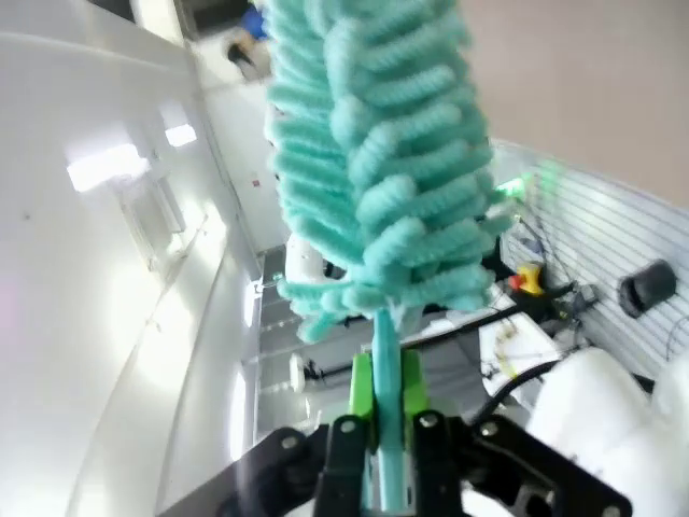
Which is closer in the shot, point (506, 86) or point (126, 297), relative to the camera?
point (506, 86)

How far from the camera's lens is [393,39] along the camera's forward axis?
0.323ft

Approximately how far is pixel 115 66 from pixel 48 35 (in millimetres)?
1028

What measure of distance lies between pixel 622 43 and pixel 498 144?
66.7 centimetres

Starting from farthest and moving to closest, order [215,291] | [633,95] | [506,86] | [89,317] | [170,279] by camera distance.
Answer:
1. [215,291]
2. [170,279]
3. [89,317]
4. [506,86]
5. [633,95]

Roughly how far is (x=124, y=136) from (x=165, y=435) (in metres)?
2.252

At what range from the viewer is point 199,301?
335.8cm

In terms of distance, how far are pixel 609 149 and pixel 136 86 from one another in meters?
3.780

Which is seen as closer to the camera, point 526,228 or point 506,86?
point 506,86

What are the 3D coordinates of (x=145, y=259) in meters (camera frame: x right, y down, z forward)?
(-1.355, -0.070, 2.582)

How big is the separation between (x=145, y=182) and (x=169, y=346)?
4.445 ft

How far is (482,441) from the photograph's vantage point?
0.091 m

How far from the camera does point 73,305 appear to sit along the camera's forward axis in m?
1.672

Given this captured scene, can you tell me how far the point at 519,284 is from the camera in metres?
1.017

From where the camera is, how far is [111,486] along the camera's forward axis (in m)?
1.441

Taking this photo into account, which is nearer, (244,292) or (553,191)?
(553,191)

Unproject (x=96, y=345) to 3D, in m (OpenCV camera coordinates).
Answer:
(-1.255, 0.401, 1.769)

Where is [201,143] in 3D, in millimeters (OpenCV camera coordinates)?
(-1768, -1658, 4815)

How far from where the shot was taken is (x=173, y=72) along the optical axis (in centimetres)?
424.8

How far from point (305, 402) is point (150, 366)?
1577 mm

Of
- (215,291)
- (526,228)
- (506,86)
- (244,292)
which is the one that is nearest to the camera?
(506,86)

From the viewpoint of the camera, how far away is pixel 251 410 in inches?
132.54

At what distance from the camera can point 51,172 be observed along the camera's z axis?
169.8 cm
